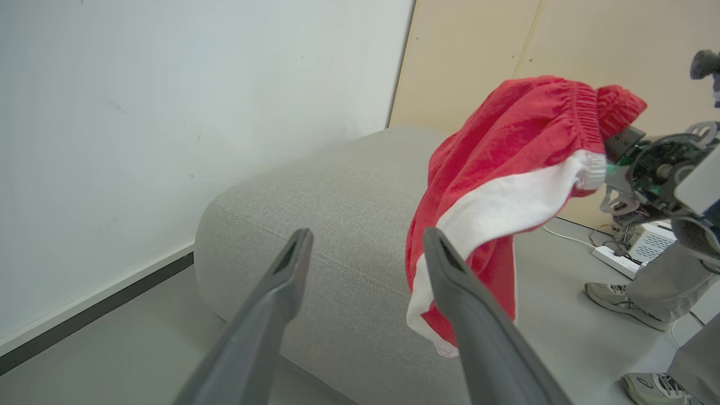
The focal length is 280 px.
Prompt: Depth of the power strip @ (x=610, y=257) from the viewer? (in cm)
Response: 113.4 cm.

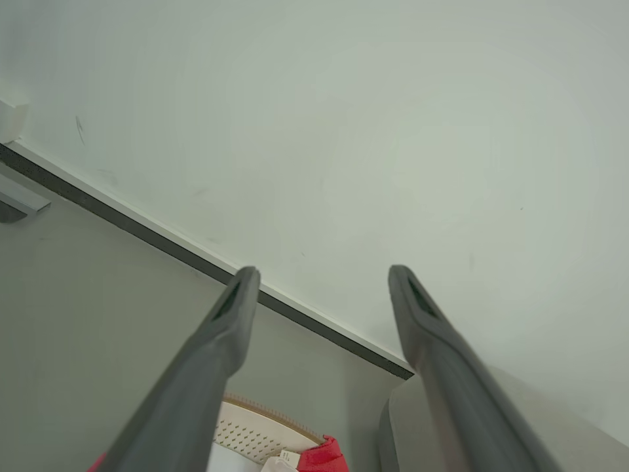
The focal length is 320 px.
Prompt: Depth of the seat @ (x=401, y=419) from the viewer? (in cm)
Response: 64.7 cm.

